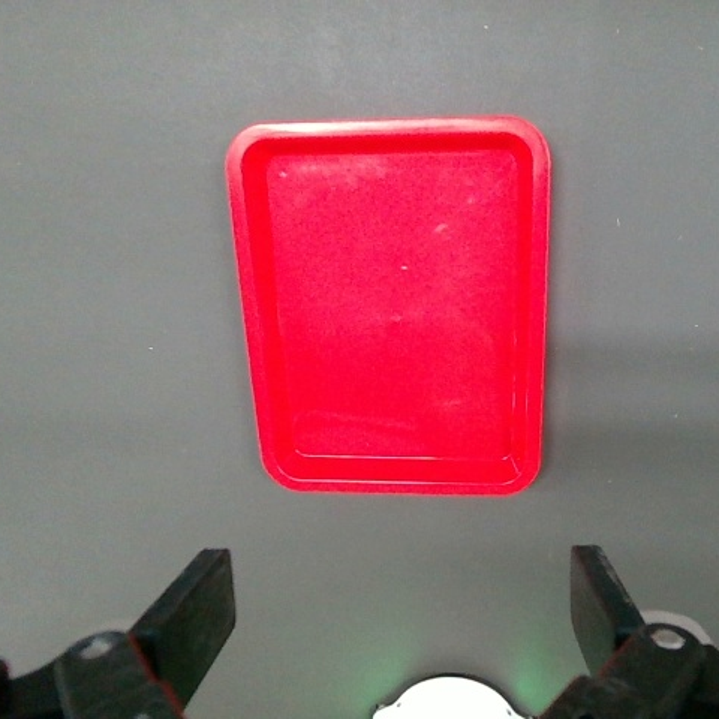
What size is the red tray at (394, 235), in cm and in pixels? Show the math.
Actual size ≈ 33.1 cm
Edge pixels: (387, 120), (387, 492)
Size in the image = 492 - 120 = 372 px
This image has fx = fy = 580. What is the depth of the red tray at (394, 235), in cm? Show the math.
Depth = focal length × actual size / size in the image = 580 × 33.1 / 372 = 51.6 cm
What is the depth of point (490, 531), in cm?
59.0
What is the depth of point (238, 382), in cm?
56.2
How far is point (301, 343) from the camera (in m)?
0.546
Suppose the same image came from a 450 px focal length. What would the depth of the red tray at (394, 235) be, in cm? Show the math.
Depth = focal length × actual size / size in the image = 450 × 33.1 / 372 = 40.0 cm
